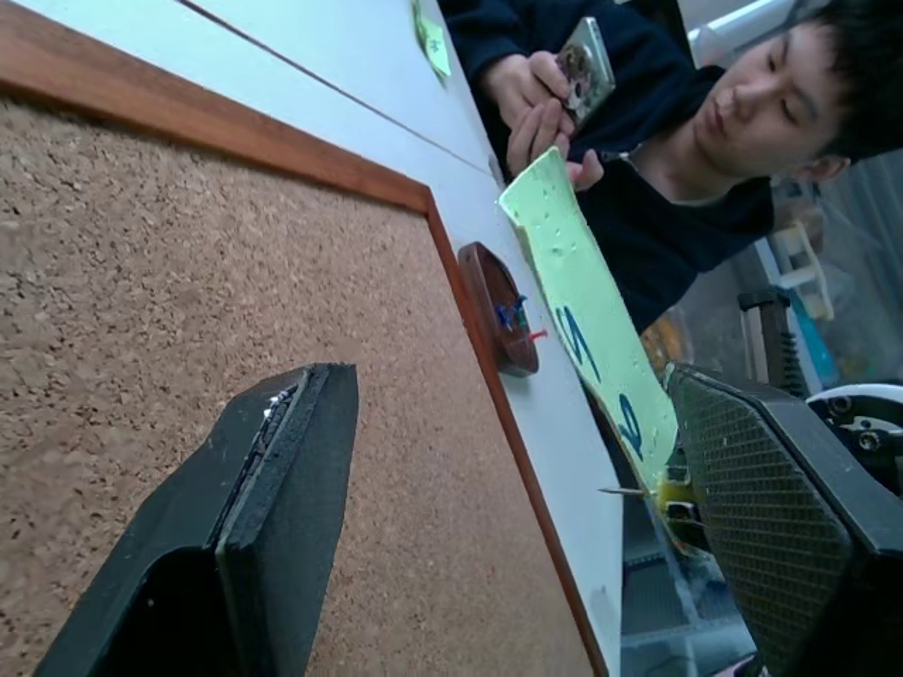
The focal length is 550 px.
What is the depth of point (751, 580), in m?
0.074
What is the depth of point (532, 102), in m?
0.573
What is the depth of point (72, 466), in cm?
8.5
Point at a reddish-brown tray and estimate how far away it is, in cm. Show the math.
Position in the image: (495, 303)
Endpoints: (476, 242), (526, 375)
Apparent size = √((526 − 476)² + (375 − 242)²) = 142 px
Physical size ≈ 9.8 cm
Depth = focal length × physical size ÷ apparent size = 550 × 9.8 ÷ 142 = 38.0 cm
